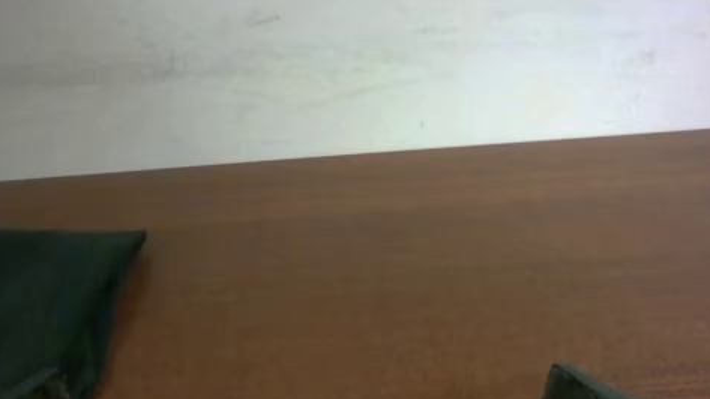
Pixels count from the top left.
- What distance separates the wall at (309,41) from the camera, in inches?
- Close to 22.3 inches.
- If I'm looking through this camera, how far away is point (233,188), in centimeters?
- I'd say 55.4 centimeters.
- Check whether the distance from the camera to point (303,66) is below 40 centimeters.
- Nope
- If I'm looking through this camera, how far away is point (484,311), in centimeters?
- Point (484,311) sits about 36.5 centimeters away.
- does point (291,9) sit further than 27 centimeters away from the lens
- Yep
